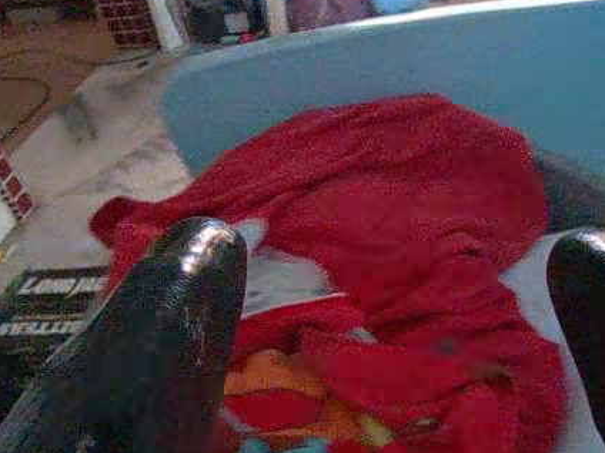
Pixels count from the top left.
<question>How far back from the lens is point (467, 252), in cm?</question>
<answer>Maybe 30.1 cm.</answer>
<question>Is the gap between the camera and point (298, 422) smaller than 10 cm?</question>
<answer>no</answer>
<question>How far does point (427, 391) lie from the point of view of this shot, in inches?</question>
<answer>It's 8.8 in away.</answer>
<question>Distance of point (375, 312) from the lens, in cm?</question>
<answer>Point (375, 312) sits about 26.7 cm away.</answer>
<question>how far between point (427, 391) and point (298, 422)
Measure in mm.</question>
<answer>Best guess: 51 mm.</answer>
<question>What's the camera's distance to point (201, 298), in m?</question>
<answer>It's roughly 0.079 m from the lens.</answer>
